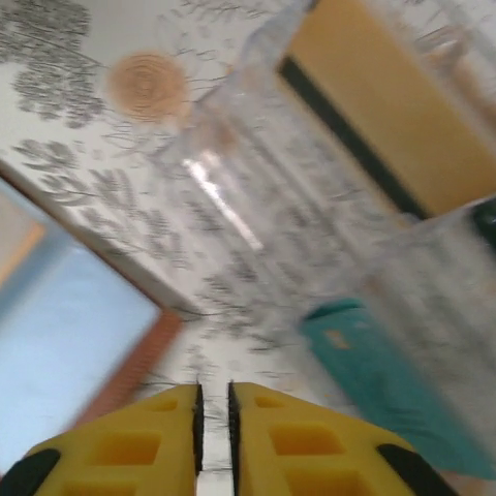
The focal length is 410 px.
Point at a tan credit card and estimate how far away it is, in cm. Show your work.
Location: (407, 134)
Edge pixels: (304, 21), (469, 202)
Size in the image = sqrt((469 - 304)^2 + (202 - 21)^2) = 245 px
Real size: about 8.7 cm
Distance = focal length * real size / size in the image = 410 * 8.7 / 245 = 14.6 cm
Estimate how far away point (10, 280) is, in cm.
18.8
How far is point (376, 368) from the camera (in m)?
0.170
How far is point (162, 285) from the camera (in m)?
0.206
